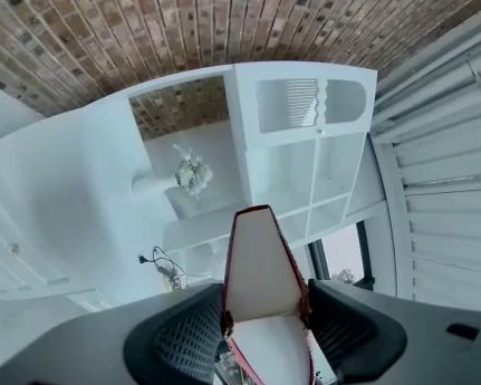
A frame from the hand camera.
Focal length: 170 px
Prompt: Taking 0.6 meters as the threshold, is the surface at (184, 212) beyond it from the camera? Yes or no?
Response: Yes.

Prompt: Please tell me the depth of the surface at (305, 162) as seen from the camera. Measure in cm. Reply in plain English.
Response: From the lens, the surface at (305, 162) is about 84.5 centimeters away.

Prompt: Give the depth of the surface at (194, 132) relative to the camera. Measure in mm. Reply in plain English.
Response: In this image, the depth of the surface at (194, 132) is roughly 1346 millimeters.

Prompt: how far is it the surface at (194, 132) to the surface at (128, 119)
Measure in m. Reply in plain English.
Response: From the surface at (194, 132) to the surface at (128, 119) it is 0.701 meters.

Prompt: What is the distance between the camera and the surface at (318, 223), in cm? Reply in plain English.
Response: Looking through the camera, the surface at (318, 223) is about 116.6 centimeters away.

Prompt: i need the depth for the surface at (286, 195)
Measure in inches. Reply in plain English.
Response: Along the camera's viewing axis, the surface at (286, 195) is 40.6 inches out.

